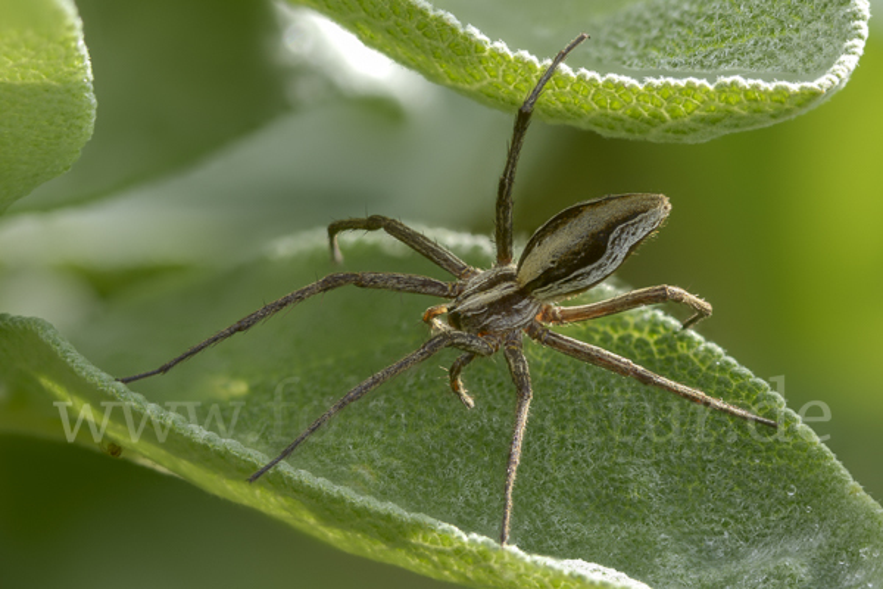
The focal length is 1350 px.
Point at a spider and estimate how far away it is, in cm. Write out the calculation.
Position in the image: (508, 295)
Opposite edges: (119, 379), (693, 295)
Apparent size = sqrt((693 - 119)**2 + (379 - 295)**2) = 580 px
Real size ~ 2.9 cm
Distance from the camera = focal length * real size / apparent size = 1350 * 2.9 / 580 = 6.8 cm
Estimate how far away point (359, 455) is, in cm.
5.3
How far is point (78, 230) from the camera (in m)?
0.06
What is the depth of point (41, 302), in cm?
6.2
